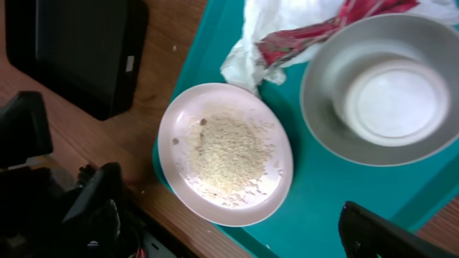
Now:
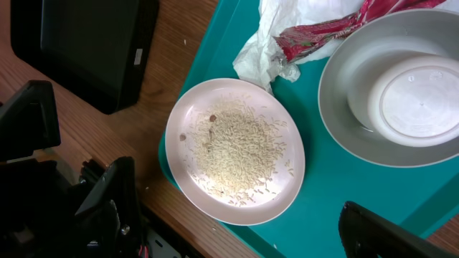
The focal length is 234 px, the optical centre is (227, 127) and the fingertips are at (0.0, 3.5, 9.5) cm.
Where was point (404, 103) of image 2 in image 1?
[376, 105]
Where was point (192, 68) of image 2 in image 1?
[182, 73]
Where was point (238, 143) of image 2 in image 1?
[228, 146]
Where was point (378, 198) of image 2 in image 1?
[366, 195]
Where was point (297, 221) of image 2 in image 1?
[289, 220]
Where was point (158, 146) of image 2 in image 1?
[152, 150]
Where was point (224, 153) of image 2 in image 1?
[215, 155]
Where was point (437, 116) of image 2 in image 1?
[407, 117]
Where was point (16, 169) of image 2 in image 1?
[14, 176]
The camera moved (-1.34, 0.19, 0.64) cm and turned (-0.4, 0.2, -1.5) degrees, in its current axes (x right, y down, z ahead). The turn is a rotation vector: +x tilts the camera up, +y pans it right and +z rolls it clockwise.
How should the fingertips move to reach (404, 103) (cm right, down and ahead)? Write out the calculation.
Same point in image 1: (376, 105)
Lens distortion: small
Corrected for the turn = (376, 105) rotated by (0.4, -0.2, 1.5) degrees = (375, 107)
Parallax in x = 375 - 404 = -29 px
Pixels from centre = 375 - 227 = 148 px
Depth = (focal length * move right - pixels from centre * move ahead) / parallax = (234 * (-1.34) - 148 * 0.64) / (-29) = (-313.56 - 94.72) / (-29) = -408.28 / (-29) = 14.1 cm
Right of the camera = (x - centre x) * depth / focal length = (404 - 227) * 14.1 / 234 = 10.7 cm
Down from the camera = (y - centre y) * depth / focal length = (103 - 127) * 14.1 / 234 = -1.4 cm
Offset = (right, down, depth) - fingertips = (10.7, -1.4, 14.1) - (0.0, 3.5, 9.5) = (10.7, -4.9, 4.6) cm
Would the fingertips close on that exact spot? no
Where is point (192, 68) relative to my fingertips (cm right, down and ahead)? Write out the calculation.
Same point in image 1: (182, 73)
Lens distortion: small
Corrected for the turn = (182, 73) rotated by (0.4, -0.2, 1.5) degrees = (183, 70)
Parallax in x = 183 - 192 = -9 px, too small to triangulate
Depth by eye: about 28.7 cm
Right of the camera = (x - centre x) * depth / focal length = (192 - 227) * 28.7 / 234 = -4.3 cm
Down from the camera = (y - centre y) * depth / focal length = (68 - 127) * 28.7 / 234 = -7.2 cm
Offset = (right, down, depth) - fingertips = (-4.3, -7.2, 28.7) - (0.0, 3.5, 9.5) = (-4.3, -10.7, 19.2) cm
Would the fingertips close on that exact spot? no
